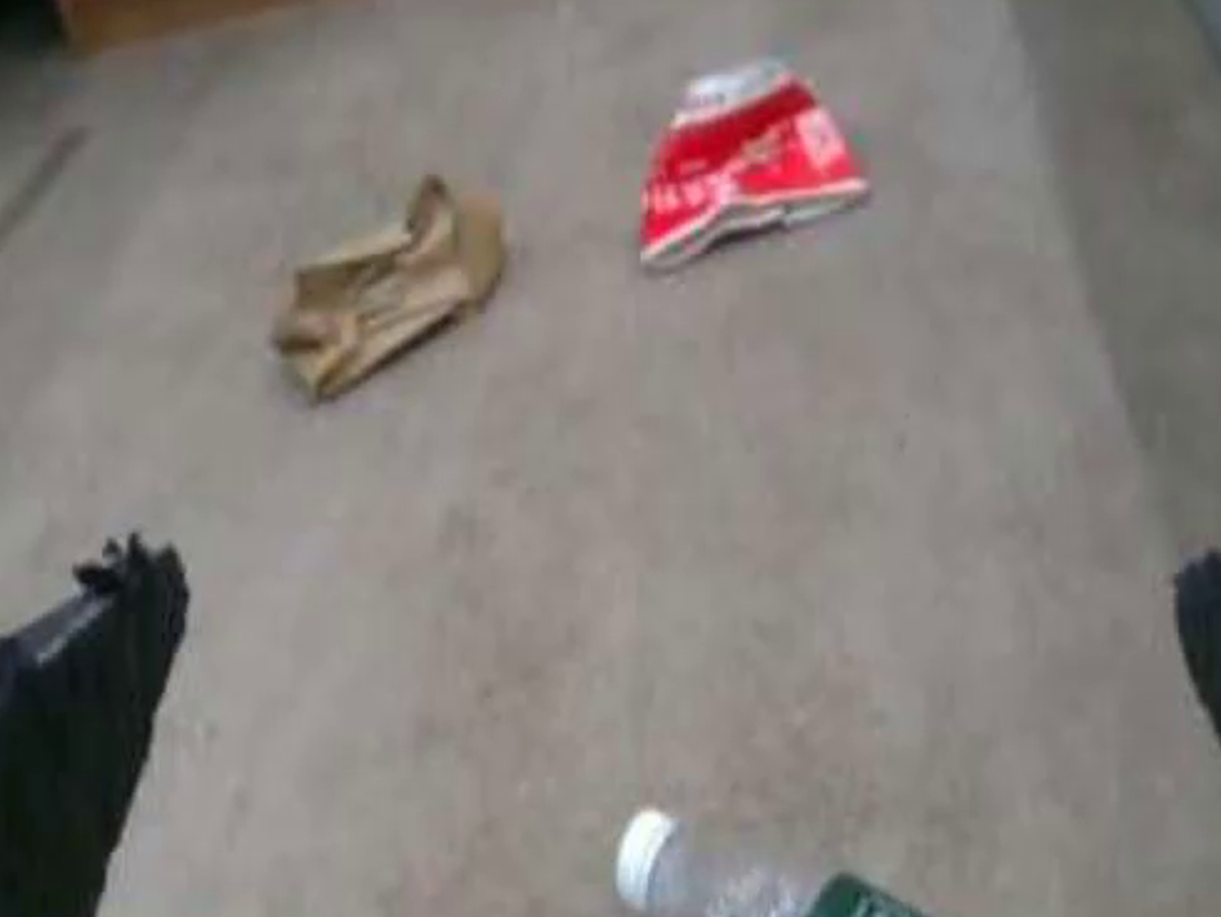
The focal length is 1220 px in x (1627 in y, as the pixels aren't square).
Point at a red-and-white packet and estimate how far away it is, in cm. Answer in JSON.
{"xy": [751, 153], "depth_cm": 88.7}
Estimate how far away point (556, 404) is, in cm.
79.7
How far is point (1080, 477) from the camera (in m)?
0.646
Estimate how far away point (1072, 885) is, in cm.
49.8
